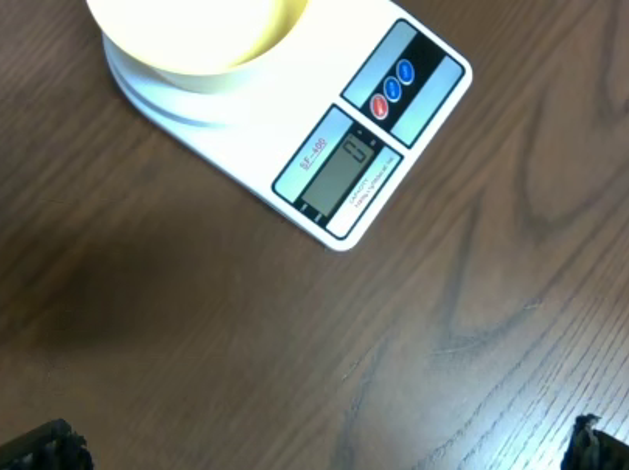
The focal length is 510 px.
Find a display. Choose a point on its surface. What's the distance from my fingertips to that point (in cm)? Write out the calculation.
Where the fingertips would meet: pixel (323, 458), depth ≈ 9.5 cm
Display: pixel (350, 160), depth ≈ 31.0 cm
Ahead = object depth - fingertip depth = 31.0 - 9.5 = 21.5 cm
Right of the fingertips ≈ 1.4 cm
Down from the fingertips ≈ -10.7 cm
Distance = √(ahead² + right² + down²) = √(21.5² + 1.4² + (-10.7)²) = 24.1 cm
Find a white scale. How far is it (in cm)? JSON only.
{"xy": [316, 132], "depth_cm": 30.8}
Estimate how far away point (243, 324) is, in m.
0.314
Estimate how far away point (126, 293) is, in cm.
31.4
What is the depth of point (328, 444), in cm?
30.7
